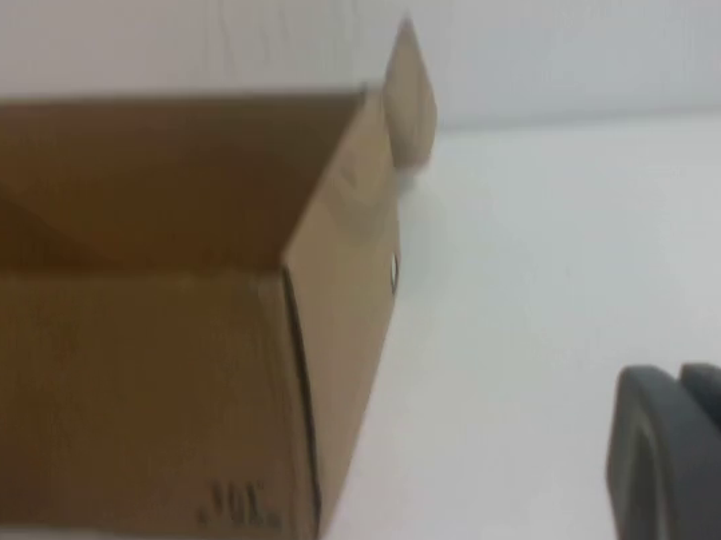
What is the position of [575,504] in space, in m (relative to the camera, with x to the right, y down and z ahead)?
(0.093, 0.101, 0.349)

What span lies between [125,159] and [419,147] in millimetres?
235

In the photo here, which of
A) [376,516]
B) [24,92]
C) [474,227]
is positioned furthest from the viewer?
[24,92]

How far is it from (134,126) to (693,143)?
0.457 m

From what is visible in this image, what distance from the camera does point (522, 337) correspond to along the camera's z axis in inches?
18.09

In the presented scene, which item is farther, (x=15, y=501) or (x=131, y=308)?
(x=15, y=501)

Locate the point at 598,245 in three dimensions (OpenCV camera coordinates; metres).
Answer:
(0.161, -0.017, 0.545)

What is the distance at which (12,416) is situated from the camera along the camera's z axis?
0.337m

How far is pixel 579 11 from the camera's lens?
26.79 inches

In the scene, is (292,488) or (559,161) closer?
(292,488)

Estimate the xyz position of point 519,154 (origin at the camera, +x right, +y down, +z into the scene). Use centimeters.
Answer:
(13.9, -10.1, 70.3)

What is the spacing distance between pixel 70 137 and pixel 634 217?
1.267 ft

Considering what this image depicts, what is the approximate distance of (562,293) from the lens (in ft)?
1.630

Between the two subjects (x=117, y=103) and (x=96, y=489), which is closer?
(x=96, y=489)

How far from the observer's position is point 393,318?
1.613ft

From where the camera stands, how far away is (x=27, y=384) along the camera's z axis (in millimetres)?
326

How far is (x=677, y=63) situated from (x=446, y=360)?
1.337ft

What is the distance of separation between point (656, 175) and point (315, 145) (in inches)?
11.87

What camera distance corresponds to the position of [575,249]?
0.543 meters

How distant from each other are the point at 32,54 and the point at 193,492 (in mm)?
553

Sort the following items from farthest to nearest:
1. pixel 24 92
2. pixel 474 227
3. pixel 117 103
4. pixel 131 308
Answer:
pixel 24 92 → pixel 474 227 → pixel 117 103 → pixel 131 308

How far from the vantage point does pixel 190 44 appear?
72.4cm

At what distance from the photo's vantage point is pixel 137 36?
28.55 inches
